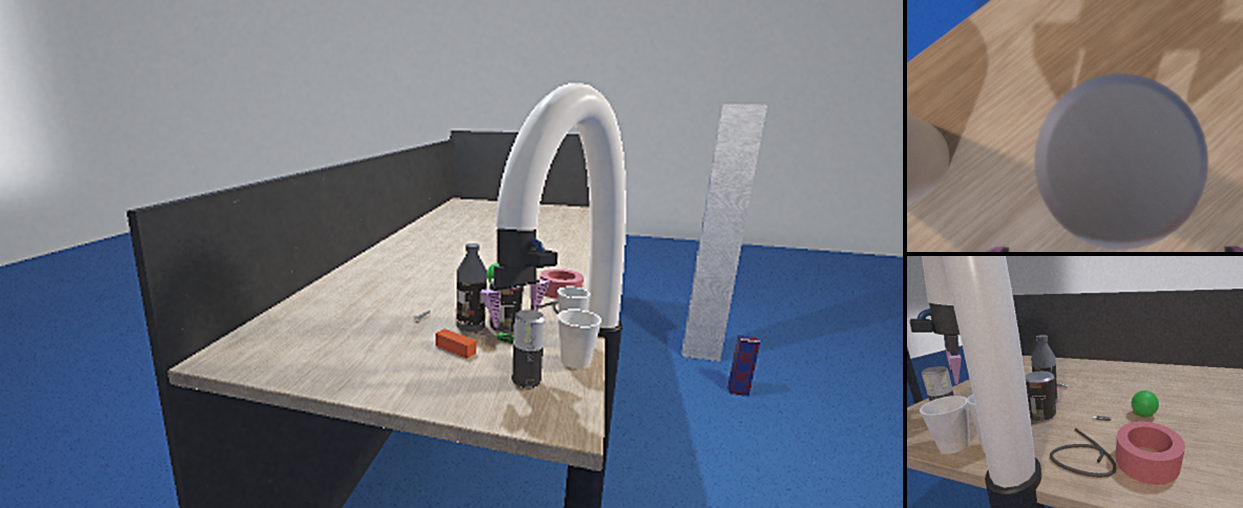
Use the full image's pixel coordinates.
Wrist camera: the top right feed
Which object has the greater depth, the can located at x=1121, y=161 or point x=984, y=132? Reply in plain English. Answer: Point x=984, y=132 is further away.
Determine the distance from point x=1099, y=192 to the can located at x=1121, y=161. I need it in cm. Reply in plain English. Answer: roughly 1.1 centimetres
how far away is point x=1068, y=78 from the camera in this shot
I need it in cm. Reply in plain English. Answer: 22.4 centimetres.
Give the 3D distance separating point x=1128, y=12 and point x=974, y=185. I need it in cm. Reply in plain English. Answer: My estimate is 17.1 centimetres.
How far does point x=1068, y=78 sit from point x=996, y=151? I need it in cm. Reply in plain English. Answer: 7.4 centimetres or so.
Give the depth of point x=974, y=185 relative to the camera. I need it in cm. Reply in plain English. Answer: Looks like 21.9 centimetres.
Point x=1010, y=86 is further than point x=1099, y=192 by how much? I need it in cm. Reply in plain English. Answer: Point x=1010, y=86 is farther by 13.8 centimetres.
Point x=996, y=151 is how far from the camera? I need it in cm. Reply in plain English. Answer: 22.1 centimetres, roughly.
